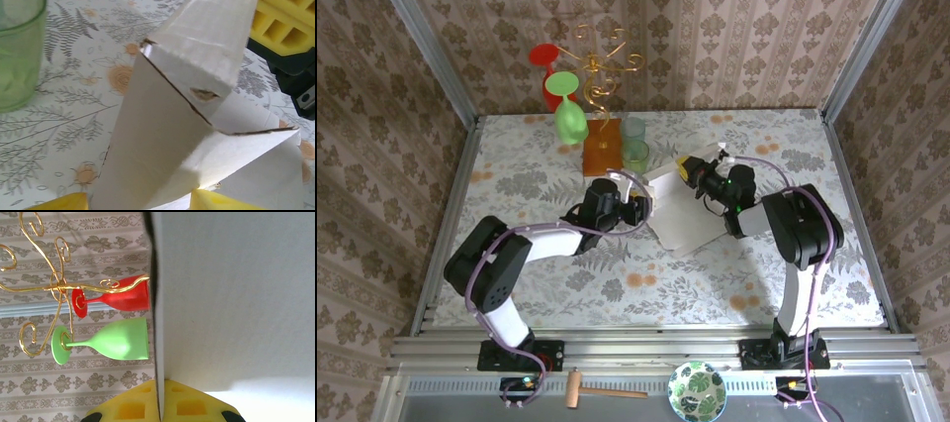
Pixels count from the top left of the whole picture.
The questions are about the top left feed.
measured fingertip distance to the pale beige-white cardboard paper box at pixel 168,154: 0.03 m.
